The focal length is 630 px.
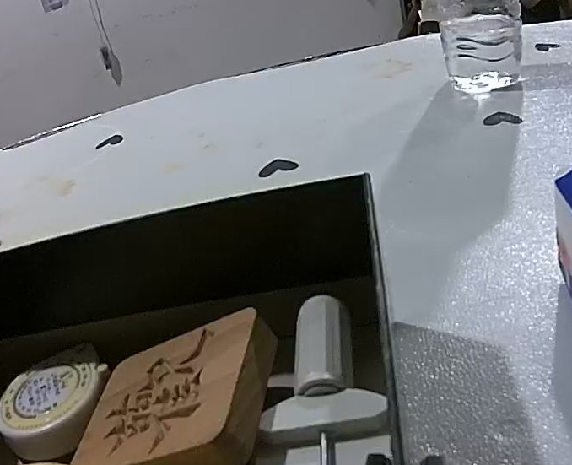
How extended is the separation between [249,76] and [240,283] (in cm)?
42.0

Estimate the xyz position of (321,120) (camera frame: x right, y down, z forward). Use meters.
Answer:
(0.026, -0.086, 0.479)

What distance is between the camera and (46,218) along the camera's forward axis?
0.46m

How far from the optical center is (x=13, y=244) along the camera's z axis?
0.43 metres

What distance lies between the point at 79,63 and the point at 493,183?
1053mm

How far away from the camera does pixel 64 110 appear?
1225 mm

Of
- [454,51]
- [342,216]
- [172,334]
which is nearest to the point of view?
[342,216]

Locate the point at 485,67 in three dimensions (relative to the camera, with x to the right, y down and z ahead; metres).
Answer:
(0.150, -0.132, 0.461)

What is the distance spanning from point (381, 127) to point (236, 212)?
0.23m

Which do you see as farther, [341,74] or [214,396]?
[341,74]

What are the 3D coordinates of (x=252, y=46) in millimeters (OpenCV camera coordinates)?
(-73, -359, 1187)

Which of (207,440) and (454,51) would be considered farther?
(454,51)

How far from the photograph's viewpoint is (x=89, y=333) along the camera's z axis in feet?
0.87

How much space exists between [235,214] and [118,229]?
0.05m

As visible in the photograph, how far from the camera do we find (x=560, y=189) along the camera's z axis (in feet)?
0.73

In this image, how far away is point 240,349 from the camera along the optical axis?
20.5 centimetres

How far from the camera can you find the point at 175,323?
258mm

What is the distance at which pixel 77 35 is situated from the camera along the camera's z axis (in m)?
1.16

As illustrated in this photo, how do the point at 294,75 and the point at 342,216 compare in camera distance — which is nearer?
the point at 342,216

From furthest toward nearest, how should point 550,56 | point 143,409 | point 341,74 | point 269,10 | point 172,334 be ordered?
point 269,10, point 341,74, point 550,56, point 172,334, point 143,409

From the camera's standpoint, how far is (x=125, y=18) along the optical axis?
1.15m

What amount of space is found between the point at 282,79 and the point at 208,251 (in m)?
0.38

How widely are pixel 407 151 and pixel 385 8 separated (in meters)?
0.86
